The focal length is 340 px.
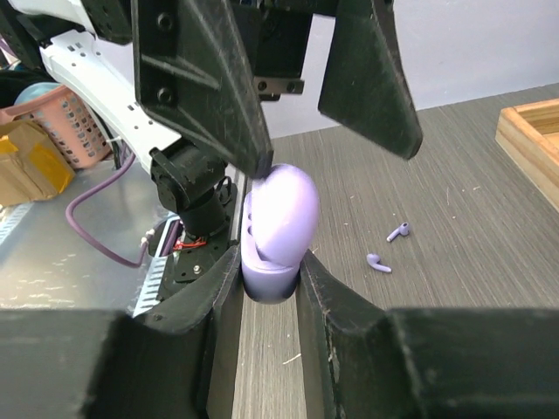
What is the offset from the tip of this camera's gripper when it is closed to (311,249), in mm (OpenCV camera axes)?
(50, 29, 300)

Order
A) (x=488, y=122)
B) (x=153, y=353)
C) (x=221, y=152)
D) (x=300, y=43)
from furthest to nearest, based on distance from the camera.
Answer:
(x=488, y=122)
(x=300, y=43)
(x=221, y=152)
(x=153, y=353)

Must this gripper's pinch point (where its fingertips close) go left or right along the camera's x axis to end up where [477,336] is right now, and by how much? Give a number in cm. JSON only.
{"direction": "right", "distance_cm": 2.1}

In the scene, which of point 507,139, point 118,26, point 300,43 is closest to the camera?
point 300,43

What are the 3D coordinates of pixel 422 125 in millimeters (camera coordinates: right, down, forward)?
(260, -156, 602)

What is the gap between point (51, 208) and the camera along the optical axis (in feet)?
2.238

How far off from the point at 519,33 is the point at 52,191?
94.0cm

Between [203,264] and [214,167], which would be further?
[203,264]

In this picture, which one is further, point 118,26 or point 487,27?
point 487,27

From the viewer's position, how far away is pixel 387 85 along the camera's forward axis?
161 mm

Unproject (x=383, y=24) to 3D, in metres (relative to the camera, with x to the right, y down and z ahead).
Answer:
(0.052, -0.091, 0.163)

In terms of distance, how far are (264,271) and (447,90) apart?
0.710 metres

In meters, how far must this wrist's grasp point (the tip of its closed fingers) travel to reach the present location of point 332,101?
0.099

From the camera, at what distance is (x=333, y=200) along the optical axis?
0.510 m

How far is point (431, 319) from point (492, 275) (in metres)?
0.399

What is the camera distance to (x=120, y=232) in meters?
0.572

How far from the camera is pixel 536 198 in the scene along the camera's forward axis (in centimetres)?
42.4

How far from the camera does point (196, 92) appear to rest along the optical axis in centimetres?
14.1

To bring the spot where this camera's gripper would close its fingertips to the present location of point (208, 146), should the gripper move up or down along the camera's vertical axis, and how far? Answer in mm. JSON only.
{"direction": "up", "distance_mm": 45}

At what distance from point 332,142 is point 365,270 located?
0.968 ft

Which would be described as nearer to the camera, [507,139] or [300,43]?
[300,43]

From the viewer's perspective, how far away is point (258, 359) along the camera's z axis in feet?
1.163

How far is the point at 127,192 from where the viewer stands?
2.171ft

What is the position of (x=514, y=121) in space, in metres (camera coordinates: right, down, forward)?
(0.331, -0.126, 0.467)

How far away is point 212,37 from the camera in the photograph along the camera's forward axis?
118 mm

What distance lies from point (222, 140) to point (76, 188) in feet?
2.331
